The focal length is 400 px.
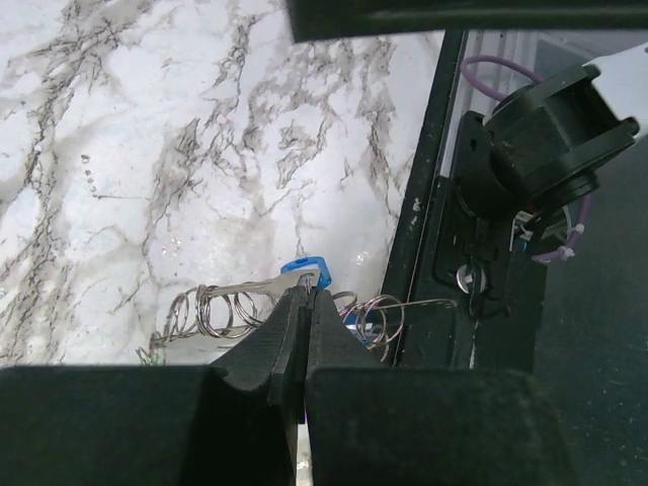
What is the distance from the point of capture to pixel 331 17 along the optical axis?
0.073 metres

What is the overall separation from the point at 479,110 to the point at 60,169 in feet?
1.366

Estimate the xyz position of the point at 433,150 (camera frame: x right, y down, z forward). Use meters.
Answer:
(0.110, -0.101, 0.410)

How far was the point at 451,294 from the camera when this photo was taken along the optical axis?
14.22 inches

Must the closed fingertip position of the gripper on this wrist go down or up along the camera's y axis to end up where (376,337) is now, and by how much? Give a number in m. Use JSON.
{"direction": "down", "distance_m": 0.057}

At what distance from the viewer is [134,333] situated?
0.968ft

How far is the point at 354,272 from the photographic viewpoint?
348 mm

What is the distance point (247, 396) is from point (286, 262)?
295mm

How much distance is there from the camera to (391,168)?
39.2 cm

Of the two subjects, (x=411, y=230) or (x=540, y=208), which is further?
(x=411, y=230)

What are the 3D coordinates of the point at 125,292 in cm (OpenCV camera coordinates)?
(-15.5, 3.4, 30.3)

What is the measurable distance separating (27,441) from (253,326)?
28.8 centimetres

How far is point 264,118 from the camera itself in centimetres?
37.8

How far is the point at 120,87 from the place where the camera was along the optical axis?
0.356m

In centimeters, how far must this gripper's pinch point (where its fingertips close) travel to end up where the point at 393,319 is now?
21.0

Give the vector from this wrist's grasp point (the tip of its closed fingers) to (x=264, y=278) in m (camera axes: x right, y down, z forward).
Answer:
(-0.045, 0.007, 0.180)

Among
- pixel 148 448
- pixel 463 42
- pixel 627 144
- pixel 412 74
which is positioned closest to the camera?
pixel 148 448

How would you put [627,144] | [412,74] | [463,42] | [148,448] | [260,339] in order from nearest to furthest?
1. [148,448]
2. [260,339]
3. [627,144]
4. [412,74]
5. [463,42]

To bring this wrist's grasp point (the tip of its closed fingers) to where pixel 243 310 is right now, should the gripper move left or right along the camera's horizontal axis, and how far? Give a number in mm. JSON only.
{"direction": "left", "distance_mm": 59}

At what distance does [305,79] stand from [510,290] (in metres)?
0.290

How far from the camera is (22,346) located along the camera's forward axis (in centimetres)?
27.7

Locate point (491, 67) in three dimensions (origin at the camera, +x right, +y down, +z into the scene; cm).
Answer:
(19.5, -21.5, 46.8)

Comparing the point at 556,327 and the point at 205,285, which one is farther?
the point at 556,327

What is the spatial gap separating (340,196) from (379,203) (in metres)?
0.038

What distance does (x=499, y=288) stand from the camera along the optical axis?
36.8cm

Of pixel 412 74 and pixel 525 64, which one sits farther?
pixel 525 64

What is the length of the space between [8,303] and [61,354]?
0.054 meters
